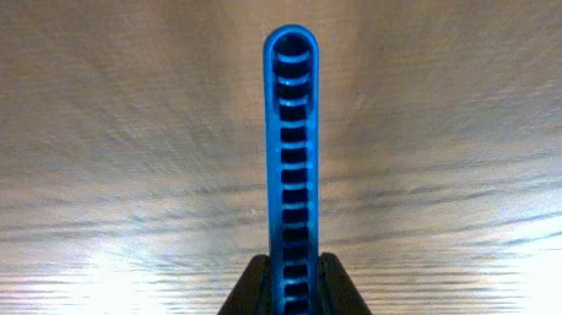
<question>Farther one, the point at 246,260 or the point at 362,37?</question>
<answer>point at 246,260</answer>
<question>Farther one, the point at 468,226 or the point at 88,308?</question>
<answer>point at 88,308</answer>
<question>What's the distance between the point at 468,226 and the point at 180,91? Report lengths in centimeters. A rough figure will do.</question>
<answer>9</answer>
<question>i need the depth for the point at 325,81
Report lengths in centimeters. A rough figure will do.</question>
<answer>11</answer>
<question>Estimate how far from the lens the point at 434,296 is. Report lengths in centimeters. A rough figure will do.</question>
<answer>13</answer>
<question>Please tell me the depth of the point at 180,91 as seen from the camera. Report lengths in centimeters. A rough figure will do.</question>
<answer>12</answer>
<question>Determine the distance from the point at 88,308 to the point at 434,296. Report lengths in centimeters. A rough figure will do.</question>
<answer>12</answer>
